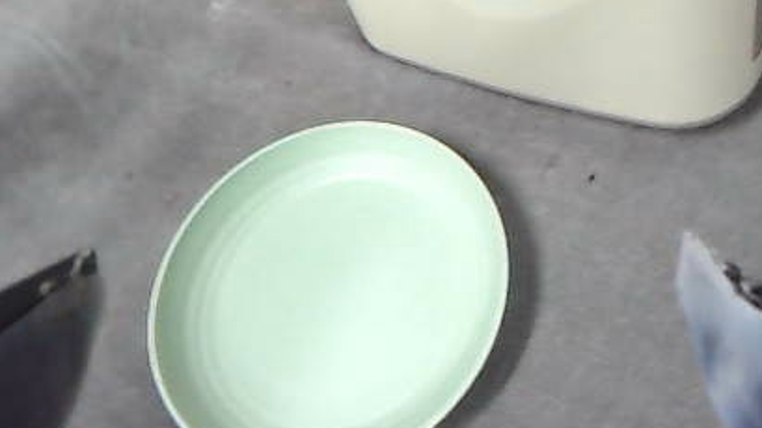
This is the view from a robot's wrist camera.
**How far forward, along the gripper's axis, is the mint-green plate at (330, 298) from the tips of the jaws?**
0.276 m

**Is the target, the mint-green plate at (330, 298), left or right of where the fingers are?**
Left

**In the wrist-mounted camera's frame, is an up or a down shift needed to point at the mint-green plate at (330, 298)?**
Down

